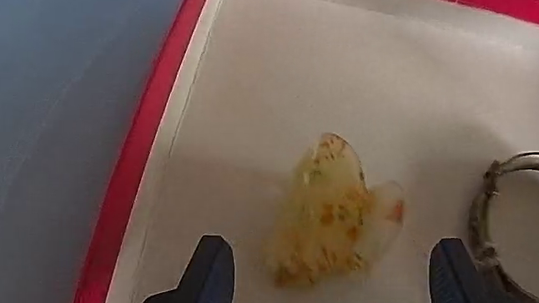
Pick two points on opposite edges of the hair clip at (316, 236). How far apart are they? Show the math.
Physical size ≈ 4.0 cm
Opposite edges: (277, 284), (365, 178)
Size in the image = sqrt((365 - 277)^2 + (284 - 178)^2) = 138 px
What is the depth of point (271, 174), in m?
0.164
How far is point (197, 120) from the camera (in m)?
0.169
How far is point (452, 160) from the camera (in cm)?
17.7
